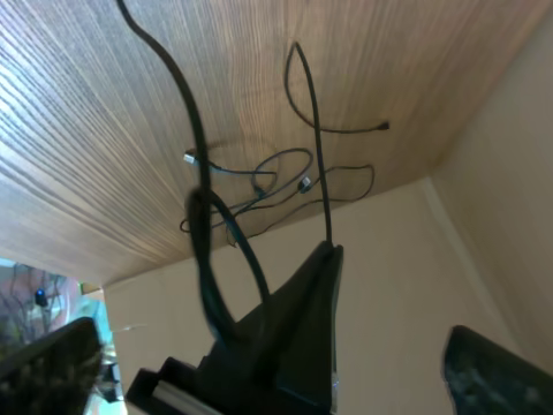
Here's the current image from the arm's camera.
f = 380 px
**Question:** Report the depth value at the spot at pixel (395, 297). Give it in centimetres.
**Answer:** Around 78.8 cm.

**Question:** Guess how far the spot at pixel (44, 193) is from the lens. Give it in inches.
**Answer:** Around 17.5 in.

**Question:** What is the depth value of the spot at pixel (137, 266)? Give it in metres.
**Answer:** Around 0.777 m.

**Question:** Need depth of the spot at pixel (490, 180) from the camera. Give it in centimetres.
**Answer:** Around 66.1 cm.

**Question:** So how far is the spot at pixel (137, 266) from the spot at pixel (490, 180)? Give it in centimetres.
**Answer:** Around 70.2 cm.

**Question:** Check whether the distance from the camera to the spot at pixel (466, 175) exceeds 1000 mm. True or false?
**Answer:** False.

